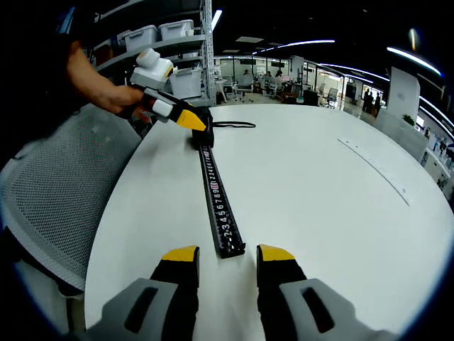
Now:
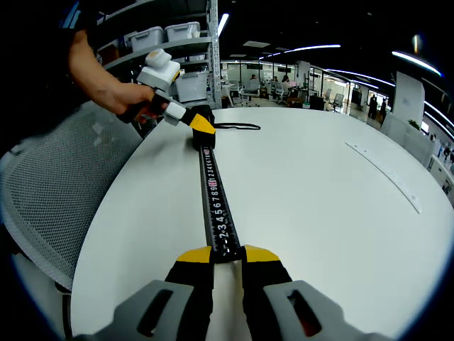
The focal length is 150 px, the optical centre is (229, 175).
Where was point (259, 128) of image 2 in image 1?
[254, 126]
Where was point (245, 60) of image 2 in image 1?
[238, 56]
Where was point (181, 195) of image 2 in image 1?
[186, 193]
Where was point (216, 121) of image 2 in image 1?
[213, 121]
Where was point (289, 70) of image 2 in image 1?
[283, 65]
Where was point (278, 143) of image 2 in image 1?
[273, 141]
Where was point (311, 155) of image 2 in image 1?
[305, 152]
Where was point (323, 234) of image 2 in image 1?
[316, 225]
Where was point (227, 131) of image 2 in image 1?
[224, 129]
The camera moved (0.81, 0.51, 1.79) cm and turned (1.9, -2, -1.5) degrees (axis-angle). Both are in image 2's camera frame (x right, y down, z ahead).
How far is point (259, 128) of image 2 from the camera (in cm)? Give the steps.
Match in image 1: (254, 126)
Lens distortion: small
Without the rotation = (254, 126) rotated by (-1.9, 2, 1.5) degrees = (260, 132)
Disparity in y = 132 − 128 = 4 px, too small to triangulate
Depth by eye ≈ 38.9 cm
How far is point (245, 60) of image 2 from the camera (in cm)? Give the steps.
Match in image 1: (238, 56)
Lens distortion: too large to triangulate
Depth by eye ≈ 480.0 cm
